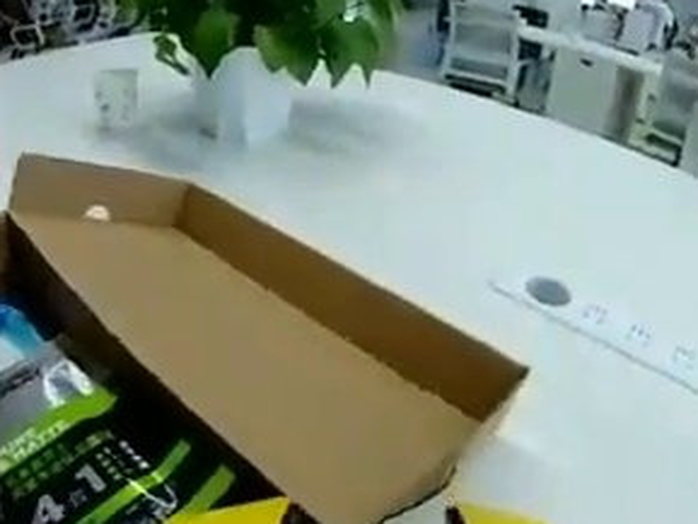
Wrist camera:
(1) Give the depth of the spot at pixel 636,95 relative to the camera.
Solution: Roughly 2683 millimetres from the viewpoint.
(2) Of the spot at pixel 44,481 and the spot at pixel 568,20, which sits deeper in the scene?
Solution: The spot at pixel 568,20 is the farther one.
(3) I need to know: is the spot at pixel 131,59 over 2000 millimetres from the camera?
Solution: no
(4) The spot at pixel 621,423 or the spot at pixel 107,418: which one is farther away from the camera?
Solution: Looks like the spot at pixel 621,423.
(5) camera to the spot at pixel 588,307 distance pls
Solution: Close to 393 millimetres.
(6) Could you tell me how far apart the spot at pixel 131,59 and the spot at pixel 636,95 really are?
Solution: Somewhere around 2829 millimetres.
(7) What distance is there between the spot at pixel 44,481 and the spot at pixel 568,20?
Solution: I'd say 5643 millimetres.
